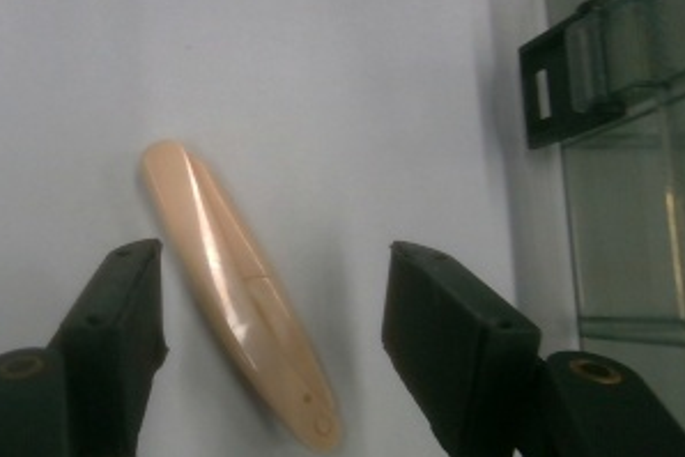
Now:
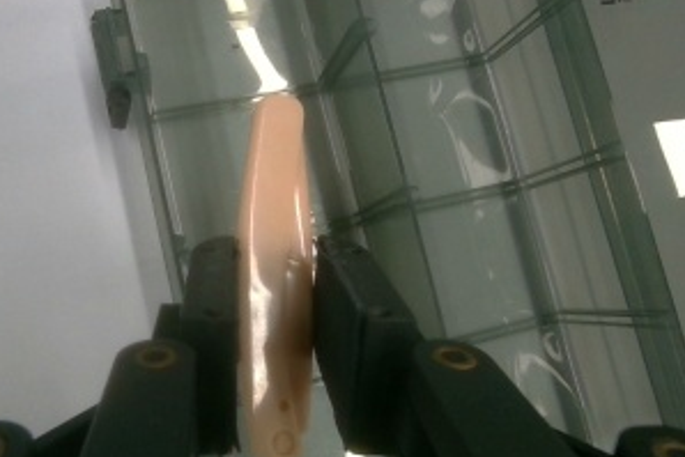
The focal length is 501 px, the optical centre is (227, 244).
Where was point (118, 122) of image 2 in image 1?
[541, 139]
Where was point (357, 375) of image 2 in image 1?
on the gripper
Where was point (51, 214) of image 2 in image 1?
[422, 237]
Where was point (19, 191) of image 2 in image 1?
[387, 200]
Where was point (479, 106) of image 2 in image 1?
out of view
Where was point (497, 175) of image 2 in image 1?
out of view
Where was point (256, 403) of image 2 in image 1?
moved
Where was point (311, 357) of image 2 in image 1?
on the gripper
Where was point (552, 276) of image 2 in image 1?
out of view
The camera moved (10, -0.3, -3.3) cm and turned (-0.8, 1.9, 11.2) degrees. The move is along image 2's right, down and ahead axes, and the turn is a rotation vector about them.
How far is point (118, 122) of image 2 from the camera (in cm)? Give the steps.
Match in image 1: (541, 139)
Lens distortion: small
With the camera's turn undone = (541, 139) rotated by (0.8, -1.9, -11.2) degrees = (493, 77)
Disparity in x = 493 - 118 = 375 px
Pixels from centre = 493 - 227 = 266 px
Depth = (focal length * move right - pixels from centre * move ahead) / disparity = (501 * 10 - 266 * (-3.3)) / 375 = (5010 - (-877.8)) / 375 = 5887.8 / 375 = 15.7 cm
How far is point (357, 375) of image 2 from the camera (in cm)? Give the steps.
Match in image 1: it moves with the camera, so can't triangulate
Depth by eye: about 7.3 cm
